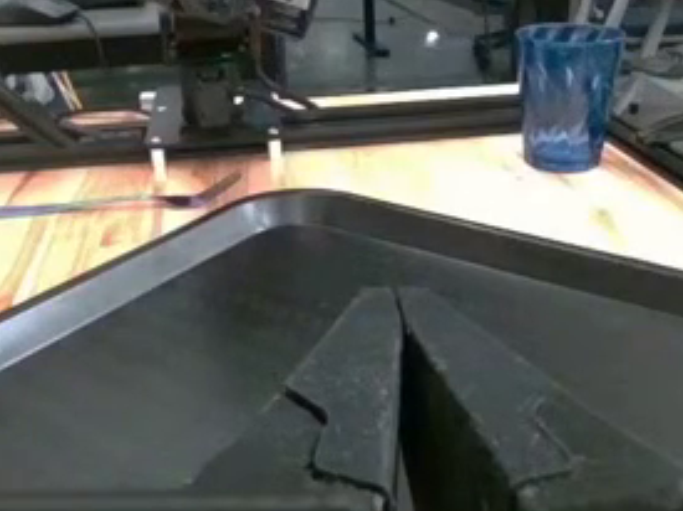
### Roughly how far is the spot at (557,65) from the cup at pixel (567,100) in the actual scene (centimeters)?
About 3.0 cm

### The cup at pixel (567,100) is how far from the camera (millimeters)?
About 666 mm

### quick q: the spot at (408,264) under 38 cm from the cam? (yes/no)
No

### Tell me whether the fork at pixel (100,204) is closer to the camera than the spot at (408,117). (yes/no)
Yes

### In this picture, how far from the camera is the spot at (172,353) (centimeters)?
About 44.3 cm

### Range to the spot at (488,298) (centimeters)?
About 48.8 cm

